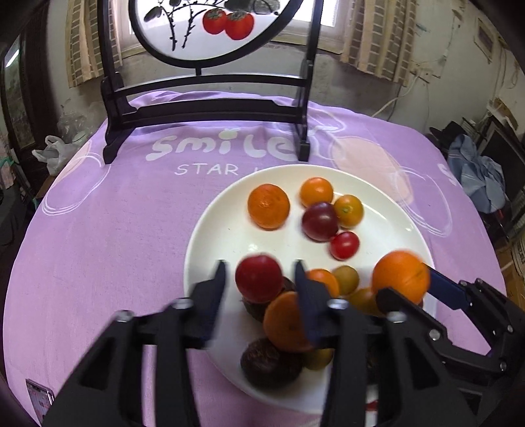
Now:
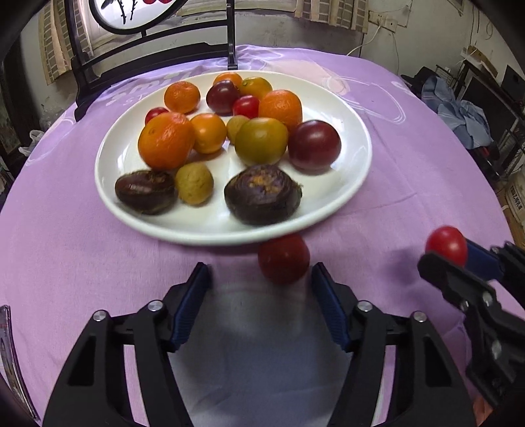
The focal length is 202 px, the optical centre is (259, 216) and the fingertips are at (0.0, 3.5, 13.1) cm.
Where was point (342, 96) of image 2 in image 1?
[410, 207]
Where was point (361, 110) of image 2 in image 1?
[424, 228]
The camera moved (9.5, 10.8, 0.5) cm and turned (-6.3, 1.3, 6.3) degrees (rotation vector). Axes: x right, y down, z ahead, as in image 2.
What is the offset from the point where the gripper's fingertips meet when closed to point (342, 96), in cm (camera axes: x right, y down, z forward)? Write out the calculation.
Same point in image 1: (410, 207)
Lens distortion: too large to triangulate
Estimated depth ≈ 24.0 cm
Right of the camera ≈ 12.2 cm
Down from the camera ≈ -17.6 cm
From the fingertips = (right, down, depth) - fingertips = (12.2, -17.6, 24.0) - (0.0, 3.5, 13.1) = (12.2, -21.1, 10.9) cm
Would the fingertips close on that exact spot? no
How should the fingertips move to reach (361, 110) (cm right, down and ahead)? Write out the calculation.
Same point in image 1: (424, 228)
Lens distortion: too large to triangulate
Estimated depth ≈ 22.1 cm
Right of the camera ≈ 13.9 cm
Down from the camera ≈ -14.4 cm
From the fingertips = (right, down, depth) - fingertips = (13.9, -14.4, 22.1) - (0.0, 3.5, 13.1) = (13.9, -17.9, 9.0) cm
Would the fingertips close on that exact spot? no
